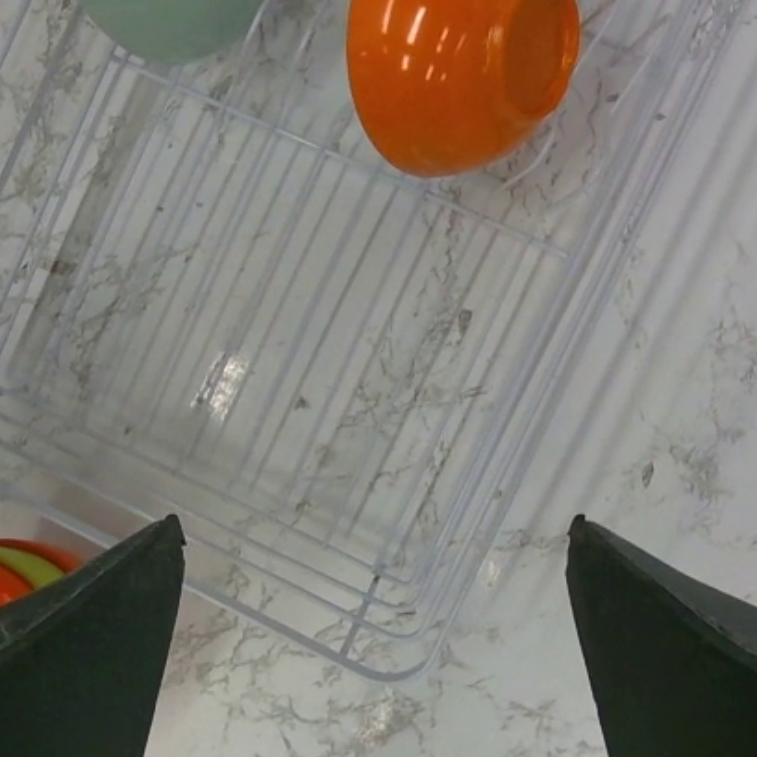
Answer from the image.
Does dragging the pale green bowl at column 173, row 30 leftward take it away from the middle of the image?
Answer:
yes
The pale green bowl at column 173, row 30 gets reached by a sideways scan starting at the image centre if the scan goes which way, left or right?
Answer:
left
